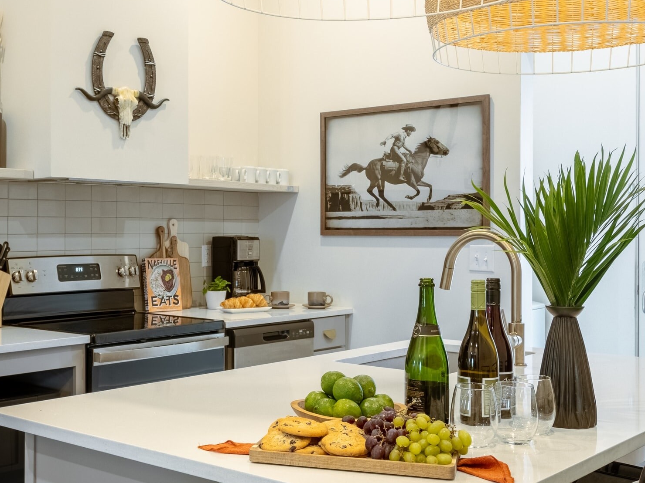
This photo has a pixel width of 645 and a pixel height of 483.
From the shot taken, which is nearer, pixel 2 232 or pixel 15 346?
pixel 15 346

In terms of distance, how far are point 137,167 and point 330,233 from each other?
126cm

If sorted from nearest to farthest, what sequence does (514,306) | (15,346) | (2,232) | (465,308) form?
(514,306) → (15,346) → (2,232) → (465,308)

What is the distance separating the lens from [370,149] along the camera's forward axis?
183 inches

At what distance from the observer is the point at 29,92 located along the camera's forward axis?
140 inches

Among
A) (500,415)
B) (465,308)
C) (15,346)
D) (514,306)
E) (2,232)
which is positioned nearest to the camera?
(500,415)

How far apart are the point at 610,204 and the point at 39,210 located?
8.50ft

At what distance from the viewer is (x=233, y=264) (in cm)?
474

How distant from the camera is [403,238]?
4.57 meters

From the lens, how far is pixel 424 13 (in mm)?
2261

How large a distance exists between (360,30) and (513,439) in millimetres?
3233

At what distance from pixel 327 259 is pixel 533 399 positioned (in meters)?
2.98

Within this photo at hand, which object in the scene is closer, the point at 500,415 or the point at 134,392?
the point at 500,415

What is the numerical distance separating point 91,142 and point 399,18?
1510 mm

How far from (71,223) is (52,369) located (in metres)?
1.00

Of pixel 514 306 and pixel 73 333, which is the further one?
pixel 73 333

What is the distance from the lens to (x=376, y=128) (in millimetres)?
4617

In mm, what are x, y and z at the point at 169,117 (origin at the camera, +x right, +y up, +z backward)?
(-695, 561, -4084)

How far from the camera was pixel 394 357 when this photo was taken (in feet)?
10.3

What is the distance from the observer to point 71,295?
12.9 ft

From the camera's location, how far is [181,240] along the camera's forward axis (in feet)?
15.2

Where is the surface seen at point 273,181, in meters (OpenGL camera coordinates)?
(-0.27, 0.32, -4.86)

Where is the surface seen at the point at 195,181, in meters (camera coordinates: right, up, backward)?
(-0.60, 0.28, -4.24)
